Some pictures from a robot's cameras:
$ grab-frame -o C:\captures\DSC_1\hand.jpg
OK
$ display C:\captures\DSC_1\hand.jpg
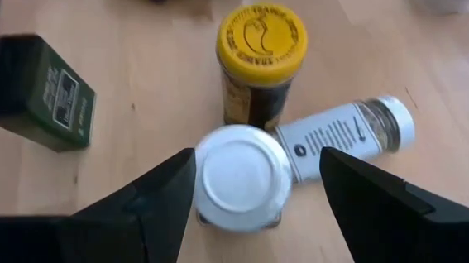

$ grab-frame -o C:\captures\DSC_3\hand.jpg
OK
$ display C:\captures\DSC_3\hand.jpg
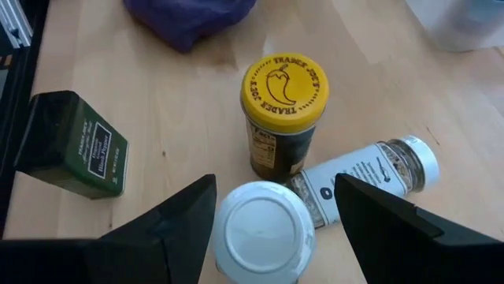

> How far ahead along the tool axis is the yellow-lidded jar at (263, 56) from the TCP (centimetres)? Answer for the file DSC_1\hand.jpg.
4.3
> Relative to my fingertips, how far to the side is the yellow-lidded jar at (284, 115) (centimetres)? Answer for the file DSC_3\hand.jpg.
0.6 to the right
